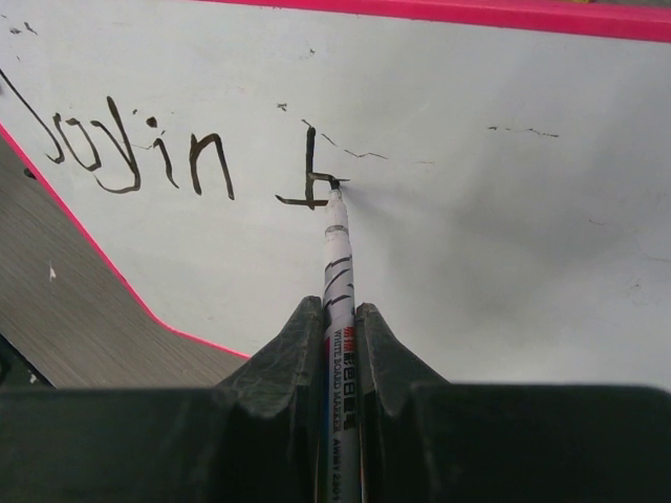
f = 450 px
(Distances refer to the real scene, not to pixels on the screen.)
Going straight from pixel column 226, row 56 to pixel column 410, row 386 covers 12.9cm.
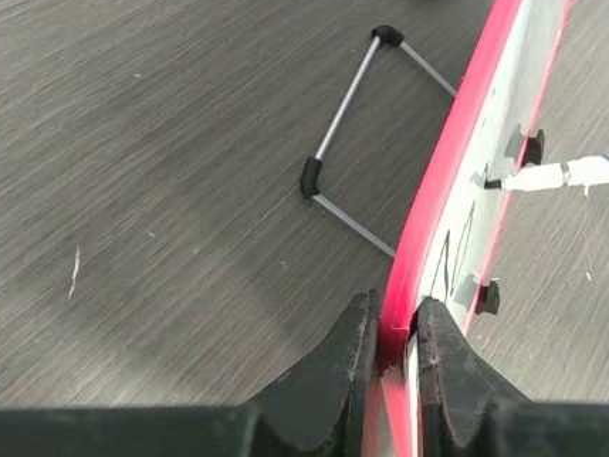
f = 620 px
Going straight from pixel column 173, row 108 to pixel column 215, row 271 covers 9.5cm.
